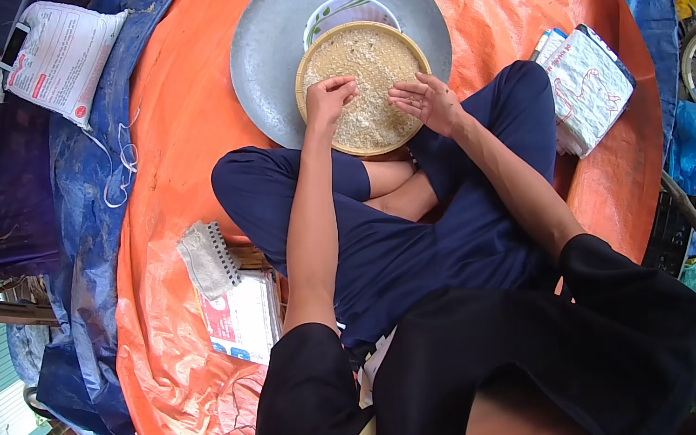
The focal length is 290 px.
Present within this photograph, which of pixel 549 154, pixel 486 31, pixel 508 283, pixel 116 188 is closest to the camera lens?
pixel 508 283

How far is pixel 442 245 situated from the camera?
41.3 centimetres

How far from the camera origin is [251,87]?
572 millimetres

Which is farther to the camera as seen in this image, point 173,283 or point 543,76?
point 173,283

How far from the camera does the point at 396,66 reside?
507 millimetres

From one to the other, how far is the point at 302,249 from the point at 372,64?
38.0cm

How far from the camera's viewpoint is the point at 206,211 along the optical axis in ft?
2.11

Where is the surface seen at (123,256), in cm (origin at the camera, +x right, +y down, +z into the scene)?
(-71.4, 14.7, 70.3)

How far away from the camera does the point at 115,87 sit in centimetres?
60.8

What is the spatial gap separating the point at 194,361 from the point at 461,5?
1.31m

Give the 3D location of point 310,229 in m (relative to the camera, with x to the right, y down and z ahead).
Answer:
(-0.054, 0.017, 0.405)

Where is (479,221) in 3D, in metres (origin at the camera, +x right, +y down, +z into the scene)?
(0.206, 0.009, 0.416)

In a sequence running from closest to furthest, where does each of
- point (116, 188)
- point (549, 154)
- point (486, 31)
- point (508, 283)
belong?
point (508, 283), point (549, 154), point (486, 31), point (116, 188)

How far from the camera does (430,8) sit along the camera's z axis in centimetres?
49.0

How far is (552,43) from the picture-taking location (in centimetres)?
45.5

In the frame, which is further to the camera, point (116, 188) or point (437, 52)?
point (116, 188)

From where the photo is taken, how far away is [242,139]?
62.2 centimetres

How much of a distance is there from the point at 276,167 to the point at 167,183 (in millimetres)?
400

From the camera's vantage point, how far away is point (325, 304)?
1.187 ft

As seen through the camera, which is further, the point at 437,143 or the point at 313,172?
the point at 437,143

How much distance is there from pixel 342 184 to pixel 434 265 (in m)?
0.23

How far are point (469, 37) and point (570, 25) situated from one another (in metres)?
0.35

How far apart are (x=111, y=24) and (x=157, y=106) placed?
1.282 ft
